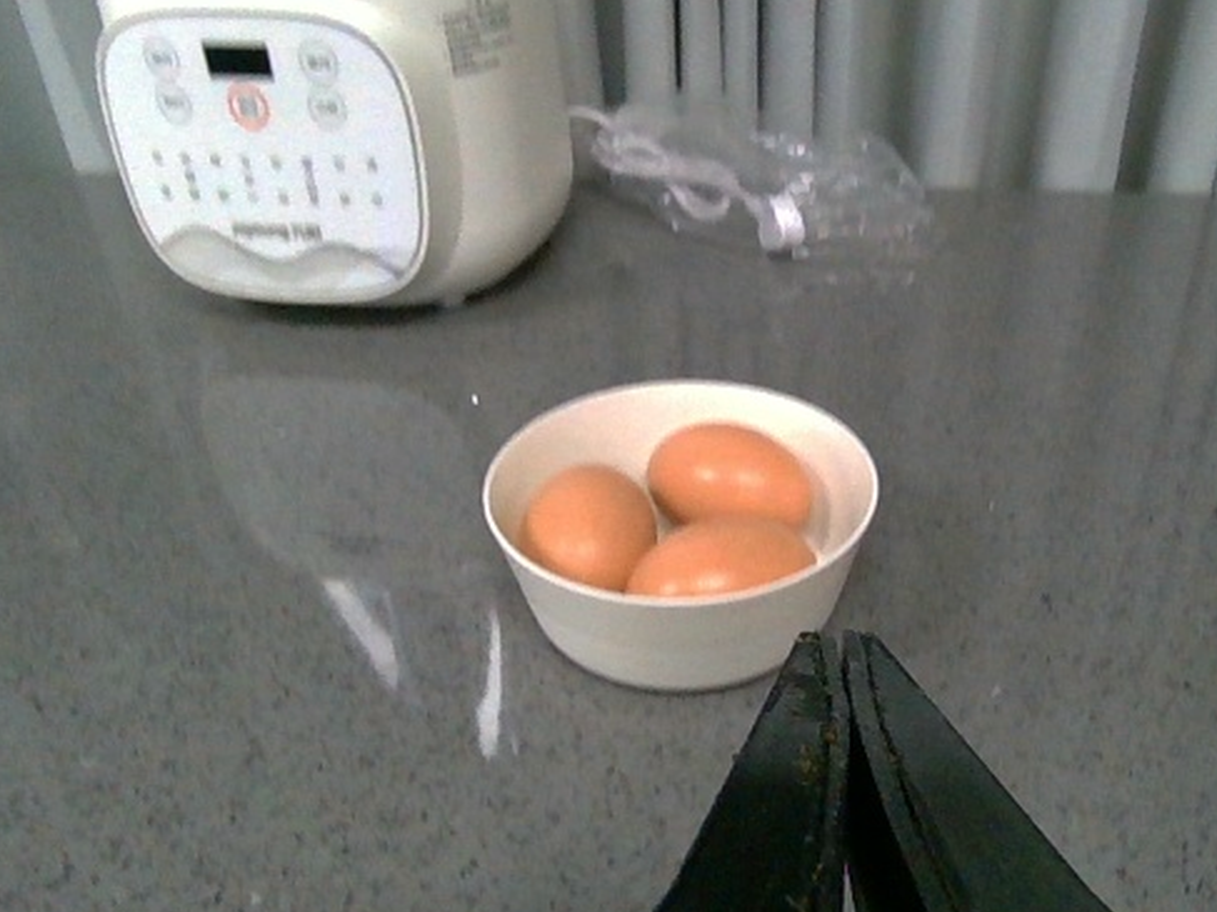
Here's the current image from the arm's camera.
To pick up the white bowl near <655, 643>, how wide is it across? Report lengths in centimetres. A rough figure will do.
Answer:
11
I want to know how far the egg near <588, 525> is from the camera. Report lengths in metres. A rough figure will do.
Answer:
0.29
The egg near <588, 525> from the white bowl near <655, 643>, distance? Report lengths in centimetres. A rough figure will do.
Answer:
5
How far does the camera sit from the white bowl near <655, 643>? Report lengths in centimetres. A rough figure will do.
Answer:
27
